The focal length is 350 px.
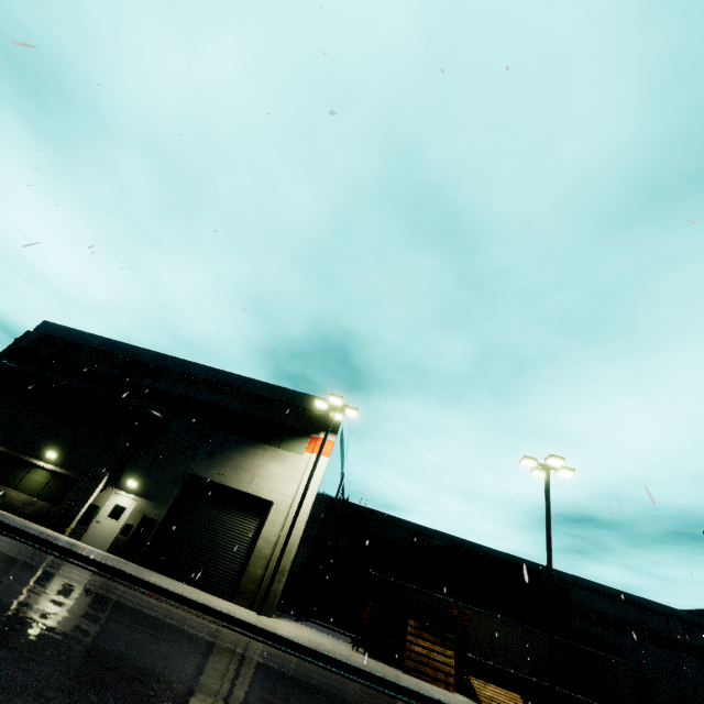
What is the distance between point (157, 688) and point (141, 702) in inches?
24.1

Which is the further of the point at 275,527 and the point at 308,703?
the point at 275,527

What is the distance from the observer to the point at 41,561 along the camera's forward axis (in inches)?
362

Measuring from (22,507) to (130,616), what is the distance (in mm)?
17082

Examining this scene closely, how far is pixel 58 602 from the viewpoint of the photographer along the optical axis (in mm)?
5934

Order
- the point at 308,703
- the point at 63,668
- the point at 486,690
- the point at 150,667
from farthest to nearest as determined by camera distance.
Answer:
the point at 486,690, the point at 308,703, the point at 150,667, the point at 63,668

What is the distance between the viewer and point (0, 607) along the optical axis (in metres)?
4.59

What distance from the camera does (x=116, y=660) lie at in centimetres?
430

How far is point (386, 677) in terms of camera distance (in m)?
10.2

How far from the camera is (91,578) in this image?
967 cm

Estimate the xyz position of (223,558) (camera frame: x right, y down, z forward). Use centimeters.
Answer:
(-622, 1002, 1709)

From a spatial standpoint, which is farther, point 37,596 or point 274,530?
point 274,530

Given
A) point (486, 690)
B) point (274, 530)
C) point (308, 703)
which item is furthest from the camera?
point (274, 530)

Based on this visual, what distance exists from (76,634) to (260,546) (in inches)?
541

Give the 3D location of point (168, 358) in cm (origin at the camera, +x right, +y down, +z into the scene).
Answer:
(-1226, 40, 2356)

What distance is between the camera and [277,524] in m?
17.8

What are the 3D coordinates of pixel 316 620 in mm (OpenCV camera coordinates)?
(-3064, 23053, 30172)

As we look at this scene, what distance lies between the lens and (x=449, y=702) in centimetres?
996

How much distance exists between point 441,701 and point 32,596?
9962 millimetres

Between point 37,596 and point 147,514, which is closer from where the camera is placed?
point 37,596

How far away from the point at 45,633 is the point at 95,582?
20.5ft

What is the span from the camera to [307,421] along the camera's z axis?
21.2 metres

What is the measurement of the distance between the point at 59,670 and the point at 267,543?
15.1 m
